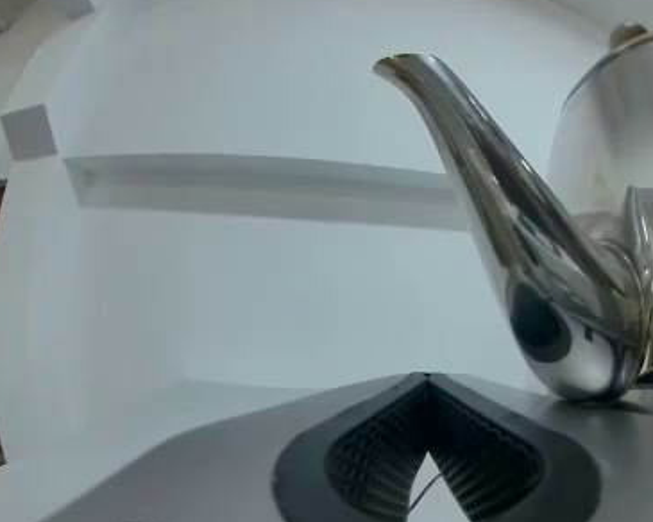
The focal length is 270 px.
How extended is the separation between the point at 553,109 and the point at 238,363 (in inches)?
63.86

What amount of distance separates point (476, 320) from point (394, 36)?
118.8 centimetres

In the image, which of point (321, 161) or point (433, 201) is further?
point (433, 201)

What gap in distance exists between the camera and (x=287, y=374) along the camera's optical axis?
90.4cm

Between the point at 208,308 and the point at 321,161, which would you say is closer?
the point at 321,161

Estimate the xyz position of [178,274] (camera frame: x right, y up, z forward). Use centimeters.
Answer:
(-52.4, -5.0, 97.2)

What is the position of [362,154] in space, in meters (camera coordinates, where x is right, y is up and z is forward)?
(0.099, 0.334, 0.814)

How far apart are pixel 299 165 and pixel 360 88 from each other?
34.9 centimetres

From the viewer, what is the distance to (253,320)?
93.2 centimetres

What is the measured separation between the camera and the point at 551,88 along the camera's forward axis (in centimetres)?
80.6

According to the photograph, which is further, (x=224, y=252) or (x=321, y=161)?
(x=224, y=252)

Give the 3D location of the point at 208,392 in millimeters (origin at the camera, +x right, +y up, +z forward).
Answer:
(-392, -409, 852)

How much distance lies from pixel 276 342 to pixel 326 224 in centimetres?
42.7

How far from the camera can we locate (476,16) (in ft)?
2.888

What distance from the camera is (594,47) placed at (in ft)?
2.711

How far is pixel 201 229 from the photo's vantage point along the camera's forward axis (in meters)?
0.981

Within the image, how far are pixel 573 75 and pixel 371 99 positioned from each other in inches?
45.20

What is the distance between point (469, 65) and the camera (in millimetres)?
842

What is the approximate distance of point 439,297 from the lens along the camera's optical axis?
2.907 feet

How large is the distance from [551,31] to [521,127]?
914mm

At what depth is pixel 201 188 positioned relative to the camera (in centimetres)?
99.7
